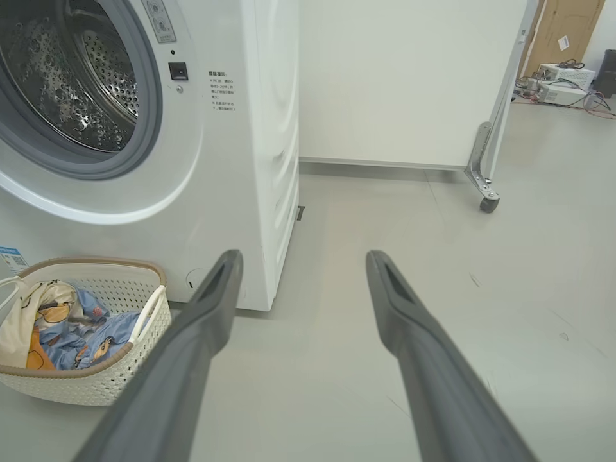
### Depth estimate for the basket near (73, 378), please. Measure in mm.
383 millimeters

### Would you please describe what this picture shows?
A robot gripper's two grey fingers point into a room with a white front-loading washing machine, a basket of clothes on the floor, and a white board on a wheeled stand.

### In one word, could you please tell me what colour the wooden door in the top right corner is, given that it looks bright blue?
Brown

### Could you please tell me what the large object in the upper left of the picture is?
A front-loading washing machine

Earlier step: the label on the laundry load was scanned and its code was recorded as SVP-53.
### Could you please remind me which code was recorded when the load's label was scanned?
The recorded code was SVP-53.

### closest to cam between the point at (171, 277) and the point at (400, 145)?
The point at (171, 277)

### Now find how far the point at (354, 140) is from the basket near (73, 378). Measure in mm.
939 millimeters

